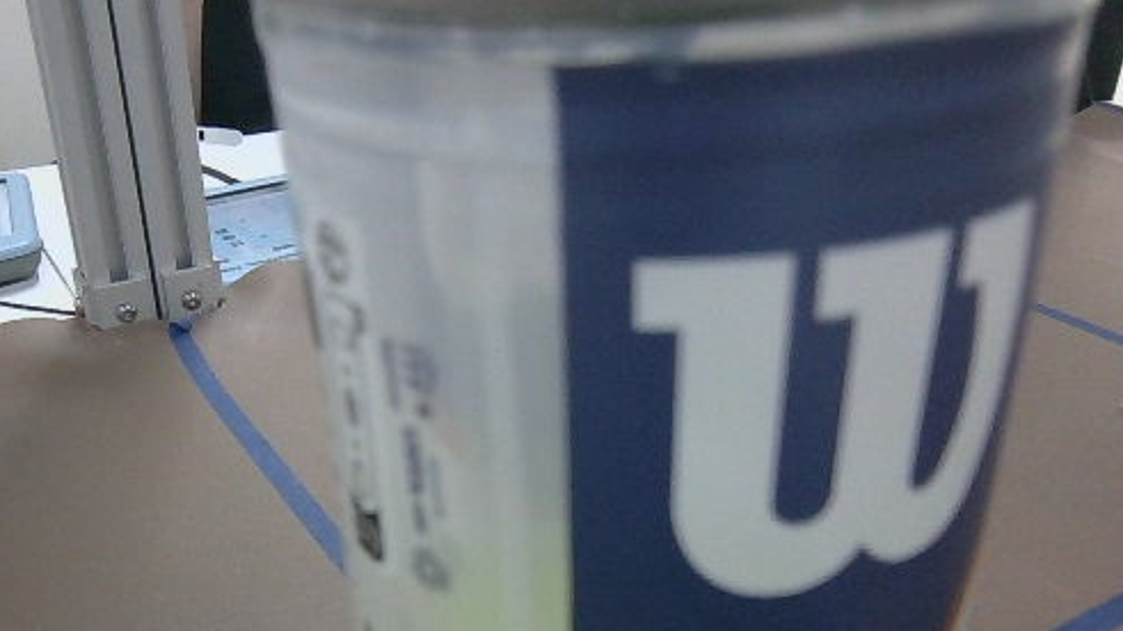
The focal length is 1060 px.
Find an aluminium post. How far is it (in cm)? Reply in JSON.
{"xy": [133, 131], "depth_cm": 48.5}
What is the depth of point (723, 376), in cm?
9.5
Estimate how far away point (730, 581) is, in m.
0.102
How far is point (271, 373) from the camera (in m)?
0.489
